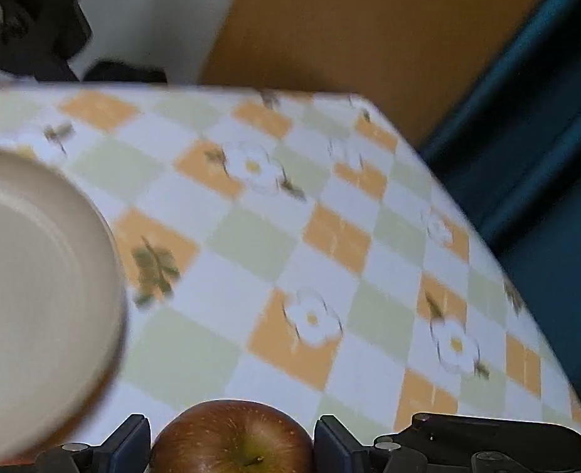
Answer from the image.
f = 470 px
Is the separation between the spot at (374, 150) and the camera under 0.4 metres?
Nope
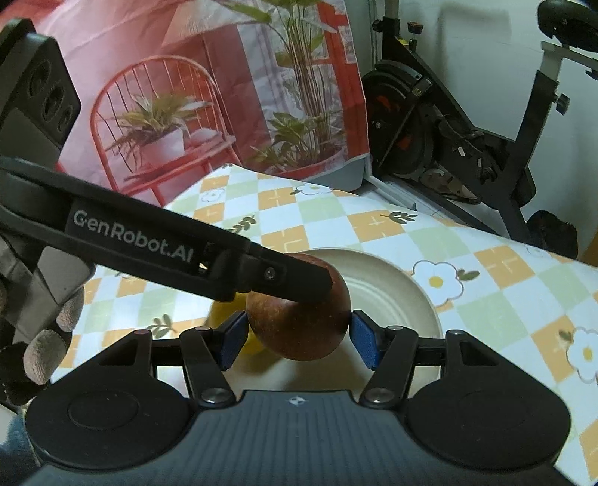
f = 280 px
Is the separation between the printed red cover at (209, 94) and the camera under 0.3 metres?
Nope
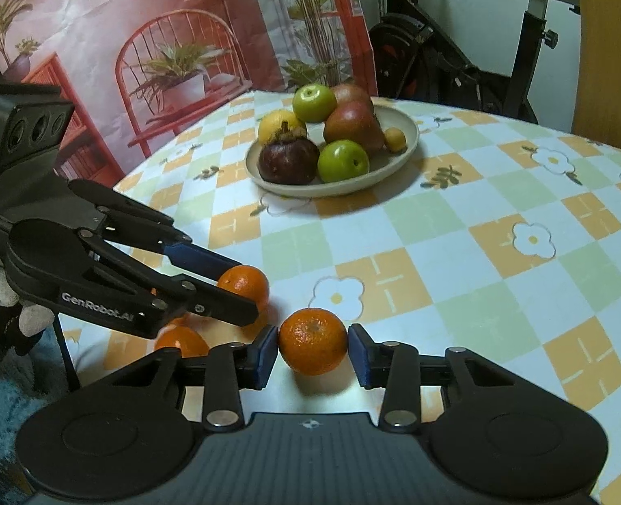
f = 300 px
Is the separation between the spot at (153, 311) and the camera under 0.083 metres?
Nope
